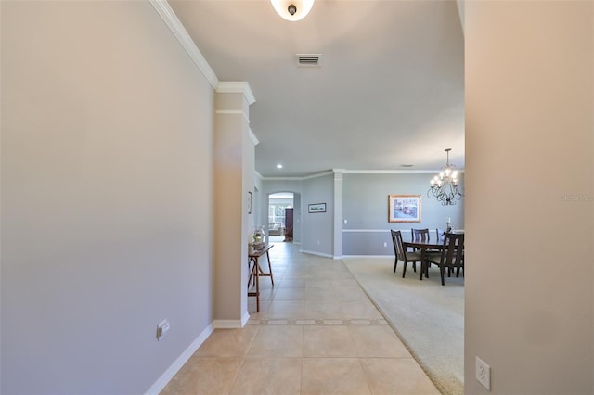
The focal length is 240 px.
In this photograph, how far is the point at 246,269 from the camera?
9.47 feet

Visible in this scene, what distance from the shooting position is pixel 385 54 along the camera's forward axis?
2.04m

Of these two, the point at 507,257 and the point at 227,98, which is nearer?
the point at 507,257

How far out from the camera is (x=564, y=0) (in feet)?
2.69

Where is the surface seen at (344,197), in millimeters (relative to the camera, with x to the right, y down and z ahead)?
(1475, -14, 7395)

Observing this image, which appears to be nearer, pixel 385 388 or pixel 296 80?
pixel 385 388

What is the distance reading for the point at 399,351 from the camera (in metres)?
2.20

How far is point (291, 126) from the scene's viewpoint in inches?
145

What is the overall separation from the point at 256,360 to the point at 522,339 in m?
1.87

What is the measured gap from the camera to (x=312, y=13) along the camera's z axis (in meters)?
1.63

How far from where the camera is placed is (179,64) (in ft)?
6.14

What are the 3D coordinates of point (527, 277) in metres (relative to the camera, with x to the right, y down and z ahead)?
(0.91, 0.32, 0.94)

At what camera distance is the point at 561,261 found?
0.82m

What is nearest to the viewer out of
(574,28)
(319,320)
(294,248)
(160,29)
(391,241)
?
(574,28)

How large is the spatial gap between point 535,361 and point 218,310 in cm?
252

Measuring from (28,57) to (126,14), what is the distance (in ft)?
2.23

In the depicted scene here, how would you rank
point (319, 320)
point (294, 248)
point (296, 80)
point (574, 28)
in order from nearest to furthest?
point (574, 28), point (296, 80), point (319, 320), point (294, 248)

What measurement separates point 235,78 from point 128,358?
2442 millimetres

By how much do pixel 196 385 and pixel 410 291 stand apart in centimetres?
346

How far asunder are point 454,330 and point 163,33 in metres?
3.83

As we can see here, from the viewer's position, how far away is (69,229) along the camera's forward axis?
102 centimetres

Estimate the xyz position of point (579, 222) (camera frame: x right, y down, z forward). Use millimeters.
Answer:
(912, 79, 773)

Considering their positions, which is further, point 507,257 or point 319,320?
point 319,320
